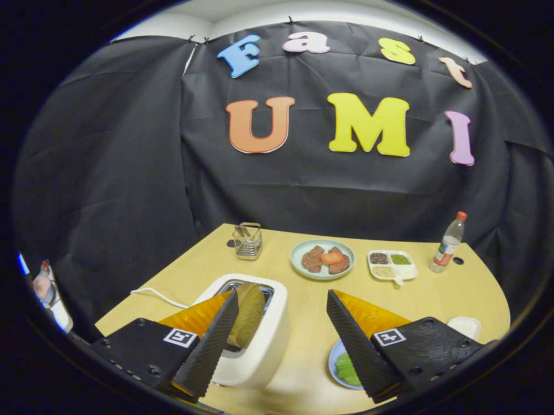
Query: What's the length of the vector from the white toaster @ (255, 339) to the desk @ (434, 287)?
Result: Approximately 21.0 inches
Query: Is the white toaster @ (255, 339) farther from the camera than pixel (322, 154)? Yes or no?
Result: No
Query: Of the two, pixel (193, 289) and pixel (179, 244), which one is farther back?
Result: Pixel (179, 244)
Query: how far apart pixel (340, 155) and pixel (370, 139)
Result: Approximately 6.4 inches
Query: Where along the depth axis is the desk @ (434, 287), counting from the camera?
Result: Approximately 13.5 inches
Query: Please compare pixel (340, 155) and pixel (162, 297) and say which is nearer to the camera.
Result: Pixel (162, 297)
